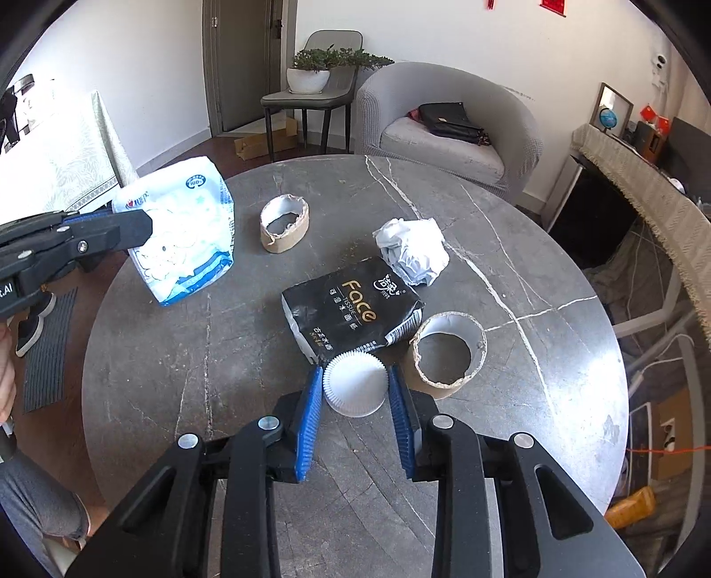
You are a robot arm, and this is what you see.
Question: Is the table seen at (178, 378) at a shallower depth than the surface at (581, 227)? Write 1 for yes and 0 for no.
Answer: 1

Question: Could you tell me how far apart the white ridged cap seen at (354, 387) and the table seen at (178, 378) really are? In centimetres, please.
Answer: 10.9 cm or so.

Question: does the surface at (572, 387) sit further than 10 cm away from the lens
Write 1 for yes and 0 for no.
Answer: 1

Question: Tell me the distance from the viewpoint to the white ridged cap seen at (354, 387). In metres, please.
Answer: It's 0.119 m away.

